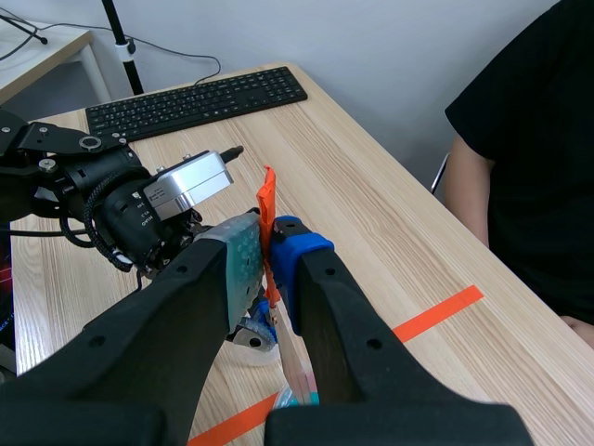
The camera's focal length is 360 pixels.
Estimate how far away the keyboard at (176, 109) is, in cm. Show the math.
Actual size: about 42.1 cm
Edge pixels: (89, 129), (298, 82)
Size in the image = sqrt((298 - 89)^2 + (129 - 82)^2) = 214 px
Depth = focal length * actual size / size in the image = 360 * 42.1 / 214 = 70.8 cm
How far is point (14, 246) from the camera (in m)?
0.513
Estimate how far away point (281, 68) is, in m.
0.816
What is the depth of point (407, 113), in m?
0.902
